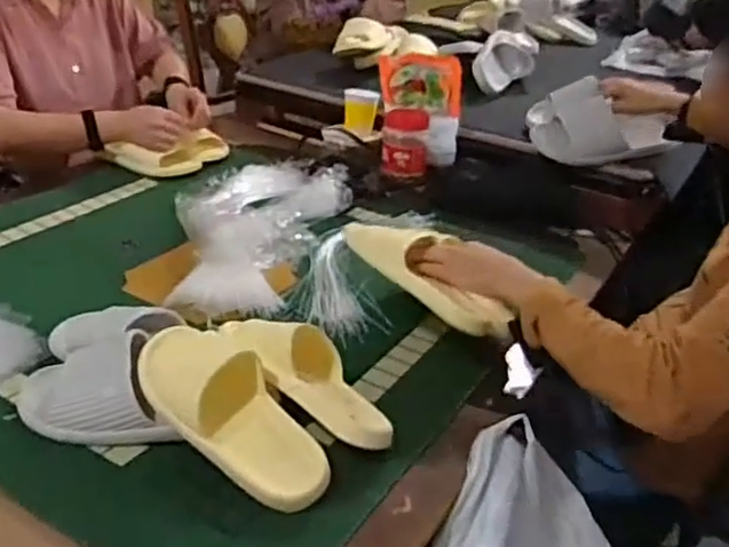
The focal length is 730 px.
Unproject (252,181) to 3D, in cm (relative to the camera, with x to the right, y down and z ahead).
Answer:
(-21.8, -17.9, 141.8)

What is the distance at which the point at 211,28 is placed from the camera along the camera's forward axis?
276.4 cm

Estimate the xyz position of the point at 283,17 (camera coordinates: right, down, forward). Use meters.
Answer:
(-0.250, -0.787, 2.249)

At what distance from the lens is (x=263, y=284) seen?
1100 mm

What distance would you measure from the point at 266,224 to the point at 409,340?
12.76 inches

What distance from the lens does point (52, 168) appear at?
5.166 ft

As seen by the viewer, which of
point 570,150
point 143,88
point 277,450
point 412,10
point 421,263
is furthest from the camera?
point 412,10

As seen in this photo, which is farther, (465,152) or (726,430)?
(465,152)

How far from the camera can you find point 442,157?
1540mm

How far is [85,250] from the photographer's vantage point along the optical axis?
1.258 meters

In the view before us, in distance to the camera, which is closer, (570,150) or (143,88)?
(570,150)

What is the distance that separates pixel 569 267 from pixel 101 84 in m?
1.171

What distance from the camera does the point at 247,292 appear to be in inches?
42.48

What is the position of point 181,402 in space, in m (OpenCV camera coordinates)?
(-0.190, 0.133, 0.757)

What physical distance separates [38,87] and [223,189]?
505 mm

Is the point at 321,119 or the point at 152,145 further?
the point at 321,119

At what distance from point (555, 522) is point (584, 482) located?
0.763ft

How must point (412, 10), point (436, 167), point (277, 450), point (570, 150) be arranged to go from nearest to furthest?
1. point (277, 450)
2. point (570, 150)
3. point (436, 167)
4. point (412, 10)

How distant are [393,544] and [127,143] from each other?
110.0 cm

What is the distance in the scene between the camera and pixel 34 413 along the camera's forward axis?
0.789 m

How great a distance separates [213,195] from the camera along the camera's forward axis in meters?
1.340

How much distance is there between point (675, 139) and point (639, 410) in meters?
0.846

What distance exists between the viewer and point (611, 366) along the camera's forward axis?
0.807m
